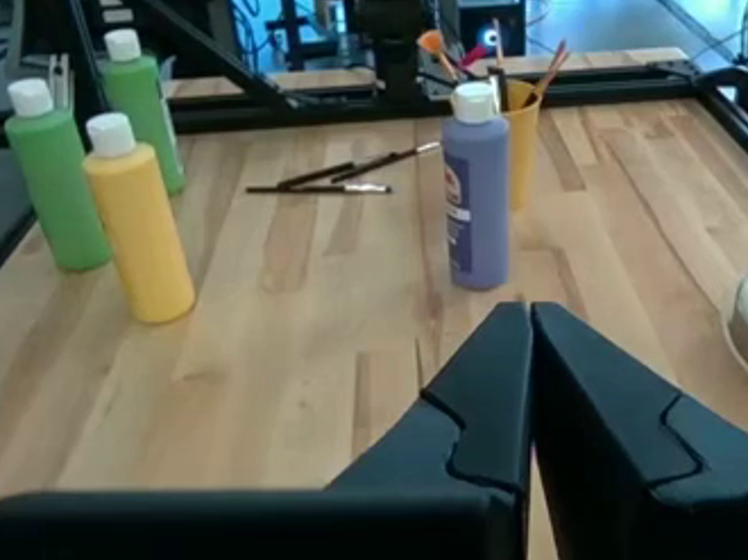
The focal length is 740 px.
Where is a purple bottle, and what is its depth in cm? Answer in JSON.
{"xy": [472, 132], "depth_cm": 52.7}
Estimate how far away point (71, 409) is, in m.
0.49
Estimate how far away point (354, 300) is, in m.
0.59
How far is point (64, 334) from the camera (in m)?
0.56
